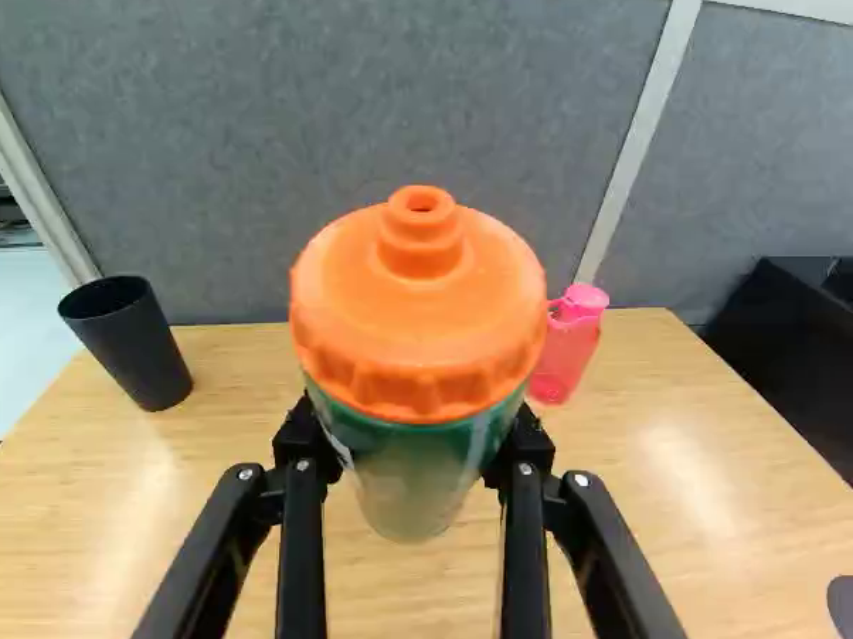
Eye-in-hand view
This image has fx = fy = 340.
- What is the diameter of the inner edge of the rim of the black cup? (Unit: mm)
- 80 millimeters
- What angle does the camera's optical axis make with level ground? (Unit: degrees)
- 38 degrees
